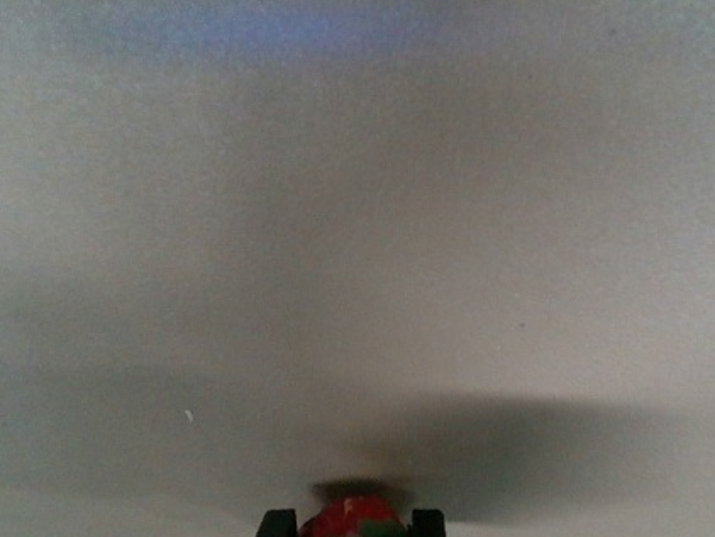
**Question:** Say the depth of the spot at (307, 138). Roughly is fine. Spell it out.
**Answer:** Eleven centimetres.

**Question:** Say which is nearer to the lens: the spot at (395, 260) or the spot at (56, 322).
**Answer:** The spot at (395, 260).

**Question:** Check whether the distance from the camera to the spot at (548, 459) exceeds 8 centimetres. Reply YES or NO.
**Answer:** YES.

